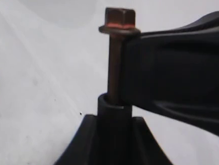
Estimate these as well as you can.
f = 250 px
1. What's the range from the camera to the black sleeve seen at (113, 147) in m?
roughly 0.109 metres
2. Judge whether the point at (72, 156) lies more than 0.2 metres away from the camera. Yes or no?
no
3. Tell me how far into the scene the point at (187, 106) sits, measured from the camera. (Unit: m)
roughly 0.100 metres
